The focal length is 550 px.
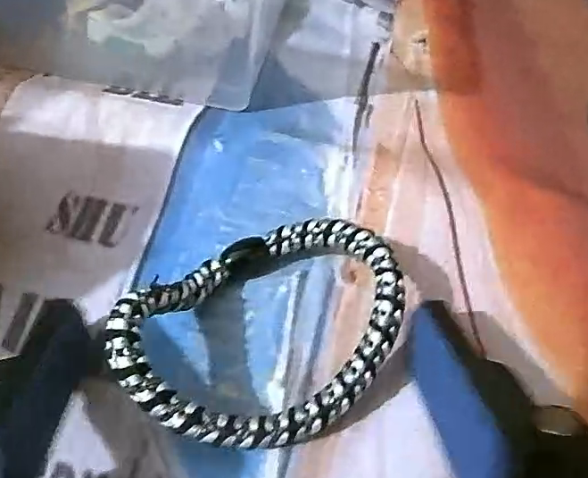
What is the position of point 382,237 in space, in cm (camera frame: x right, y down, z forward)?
(2.4, 0.0, 14.7)

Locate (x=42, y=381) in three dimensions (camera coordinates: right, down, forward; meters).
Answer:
(-0.043, 0.026, 0.087)

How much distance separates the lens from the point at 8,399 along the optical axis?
0.076 metres

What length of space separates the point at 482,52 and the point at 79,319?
0.594ft

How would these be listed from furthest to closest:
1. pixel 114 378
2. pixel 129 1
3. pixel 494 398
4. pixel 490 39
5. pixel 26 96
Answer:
pixel 490 39, pixel 26 96, pixel 129 1, pixel 114 378, pixel 494 398

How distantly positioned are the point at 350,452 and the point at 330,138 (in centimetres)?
9.6

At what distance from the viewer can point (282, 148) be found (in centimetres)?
16.3

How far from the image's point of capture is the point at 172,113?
6.58 inches

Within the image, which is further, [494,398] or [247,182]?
[247,182]

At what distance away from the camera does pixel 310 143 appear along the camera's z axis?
16.6 cm

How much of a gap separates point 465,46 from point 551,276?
0.110 metres

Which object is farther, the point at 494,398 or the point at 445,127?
the point at 445,127

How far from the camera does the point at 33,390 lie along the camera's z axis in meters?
0.083

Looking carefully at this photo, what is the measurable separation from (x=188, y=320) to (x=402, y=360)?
0.051 meters

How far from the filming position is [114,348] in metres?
0.113

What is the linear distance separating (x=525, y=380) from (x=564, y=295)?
0.099 ft

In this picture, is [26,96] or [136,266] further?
[26,96]

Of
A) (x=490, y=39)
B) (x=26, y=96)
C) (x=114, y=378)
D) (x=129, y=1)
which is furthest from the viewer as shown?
(x=490, y=39)

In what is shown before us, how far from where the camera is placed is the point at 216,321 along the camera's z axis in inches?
5.04

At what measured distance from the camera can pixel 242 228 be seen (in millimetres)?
145

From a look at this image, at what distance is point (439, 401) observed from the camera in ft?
0.337

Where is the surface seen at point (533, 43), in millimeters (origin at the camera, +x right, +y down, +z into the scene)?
(106, -82, 214)

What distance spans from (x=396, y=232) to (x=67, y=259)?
87 mm
